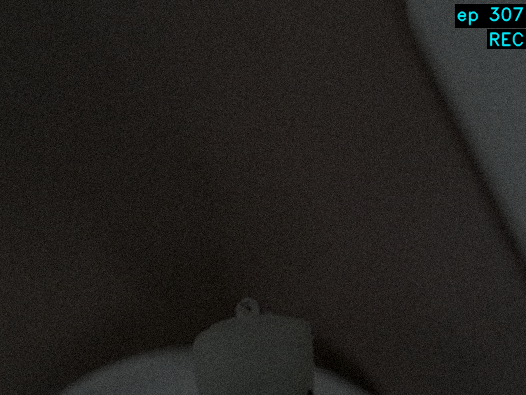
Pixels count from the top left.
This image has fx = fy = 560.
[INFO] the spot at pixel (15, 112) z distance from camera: 22.9 cm.
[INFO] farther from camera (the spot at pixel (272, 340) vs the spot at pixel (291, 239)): The spot at pixel (291, 239).
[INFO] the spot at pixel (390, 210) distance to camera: 22.1 cm.
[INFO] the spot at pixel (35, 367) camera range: 24.5 cm.
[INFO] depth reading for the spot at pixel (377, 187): 22.0 cm.
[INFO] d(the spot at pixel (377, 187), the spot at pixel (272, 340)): 10.1 cm.
